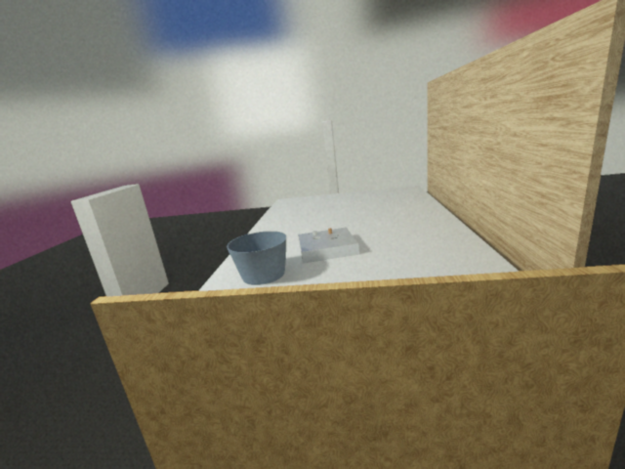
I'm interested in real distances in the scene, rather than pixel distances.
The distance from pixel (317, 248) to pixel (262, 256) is 19.9 cm.
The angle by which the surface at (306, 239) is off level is 0 deg.
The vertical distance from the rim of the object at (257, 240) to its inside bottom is 10.0 cm.
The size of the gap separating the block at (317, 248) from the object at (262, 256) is 5.2 cm.
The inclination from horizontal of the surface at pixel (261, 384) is 90 deg.
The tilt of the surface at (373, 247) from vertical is 90 deg.
